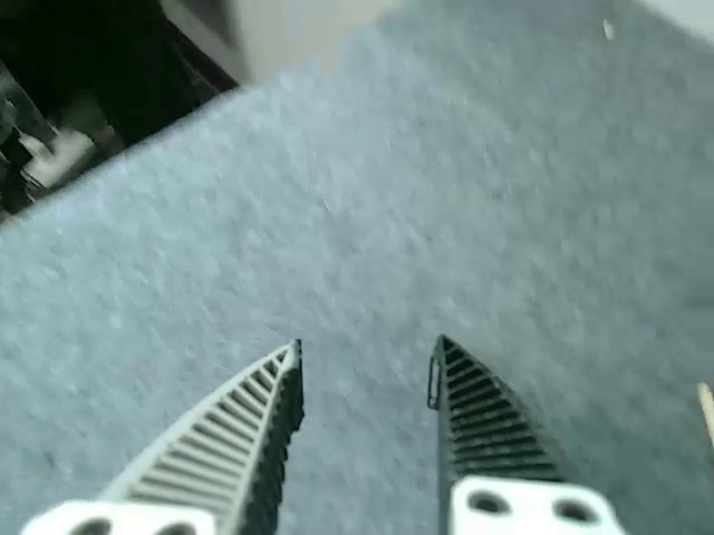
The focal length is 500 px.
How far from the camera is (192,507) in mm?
76

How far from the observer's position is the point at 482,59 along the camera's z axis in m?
0.372

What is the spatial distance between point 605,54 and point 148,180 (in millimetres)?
335

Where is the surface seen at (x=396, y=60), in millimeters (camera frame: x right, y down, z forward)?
(31, -155, 375)

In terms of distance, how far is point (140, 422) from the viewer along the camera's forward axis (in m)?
0.268

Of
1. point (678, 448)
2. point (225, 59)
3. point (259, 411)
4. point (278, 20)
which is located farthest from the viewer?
point (225, 59)

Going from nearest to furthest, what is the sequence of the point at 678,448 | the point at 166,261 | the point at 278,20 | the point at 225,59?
1. the point at 678,448
2. the point at 166,261
3. the point at 278,20
4. the point at 225,59

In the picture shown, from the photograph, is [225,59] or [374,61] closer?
[374,61]

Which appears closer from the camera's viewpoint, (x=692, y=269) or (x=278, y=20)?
(x=692, y=269)

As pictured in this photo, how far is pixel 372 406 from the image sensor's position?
264mm

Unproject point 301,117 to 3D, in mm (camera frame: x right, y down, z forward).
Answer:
(-37, -107, 354)

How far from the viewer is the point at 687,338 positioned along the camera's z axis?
0.890 feet

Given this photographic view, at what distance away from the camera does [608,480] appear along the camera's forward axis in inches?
9.57

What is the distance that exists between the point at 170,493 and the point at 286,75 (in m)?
0.344

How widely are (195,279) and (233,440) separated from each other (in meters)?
0.228

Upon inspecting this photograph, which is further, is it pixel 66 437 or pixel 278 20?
pixel 278 20

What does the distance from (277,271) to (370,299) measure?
5.9cm

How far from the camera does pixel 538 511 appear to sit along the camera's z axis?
0.070 metres

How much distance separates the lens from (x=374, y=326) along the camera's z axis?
0.929ft

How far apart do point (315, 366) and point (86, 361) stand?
129 millimetres

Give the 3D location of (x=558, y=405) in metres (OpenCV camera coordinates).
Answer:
(0.104, 0.070, 0.260)

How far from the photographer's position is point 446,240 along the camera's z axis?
30.5 cm
